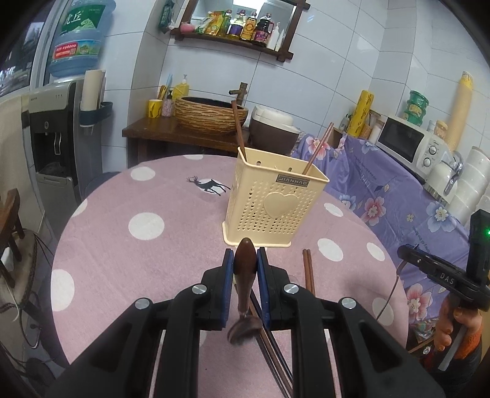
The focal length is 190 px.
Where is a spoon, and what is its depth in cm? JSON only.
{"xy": [245, 269], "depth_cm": 11.0}
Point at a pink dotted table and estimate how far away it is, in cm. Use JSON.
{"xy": [147, 245], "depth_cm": 27.1}
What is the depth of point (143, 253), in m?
0.257
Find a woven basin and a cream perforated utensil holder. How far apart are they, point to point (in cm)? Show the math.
Woven basin: pixel (211, 116), depth ≈ 74.8 cm
Cream perforated utensil holder: pixel (276, 199), depth ≈ 27.8 cm
Offset in the image plane ≈ 42.5 cm
Depth offset = 74.8 - 27.8 = 47.0 cm
Straight-line distance = √(offset in the image plane² + depth offset²) = √(42.5² + 47.0²) = 63.4 cm
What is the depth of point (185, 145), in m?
0.909
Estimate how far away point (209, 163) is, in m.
0.574
